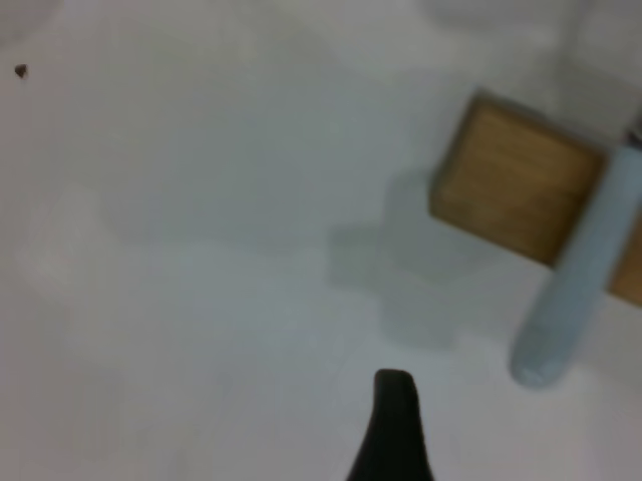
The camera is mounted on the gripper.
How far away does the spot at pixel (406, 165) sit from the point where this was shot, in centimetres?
Estimated at 20.6cm.

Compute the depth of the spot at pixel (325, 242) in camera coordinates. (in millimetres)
Depth: 219mm.

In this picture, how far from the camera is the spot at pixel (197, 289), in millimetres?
That's 234mm.

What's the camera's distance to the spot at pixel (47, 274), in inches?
About 9.6in from the camera.

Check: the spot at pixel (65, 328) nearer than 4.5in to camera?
no

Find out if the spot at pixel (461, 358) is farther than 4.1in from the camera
yes

